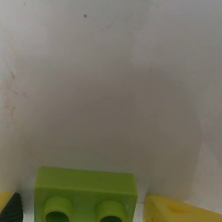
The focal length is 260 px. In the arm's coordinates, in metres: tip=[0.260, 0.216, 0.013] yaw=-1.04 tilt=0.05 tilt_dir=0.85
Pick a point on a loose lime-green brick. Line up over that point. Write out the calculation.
Loose lime-green brick: pixel (85, 219)
Spot straight below the gripper: (82, 205)
Gap right in the picture ≈ 0.000 m
Gap up in the picture ≈ 0.004 m
Picture right, in the arm's axes = (cos(yaw), sin(yaw)) = (cos(-1.04), sin(-1.04)) = (0.506, -0.862)
Picture up, in the arm's axes = (-sin(yaw), cos(yaw)) = (0.862, 0.506)
Move = gap right × picture right + gap up × picture up = 0.000 × (0.506, -0.862) + 0.004 × (0.862, 0.506) = (0.003, 0.002) m
Goal = tip + move = (0.260, 0.216) + (0.003, 0.002) = (0.263, 0.218) m
Length of the move = √(0.003² + 0.002²) = 0.004 m
Lined up to begin with (within 0.02 m)? 0.004 < 0.02, so yes
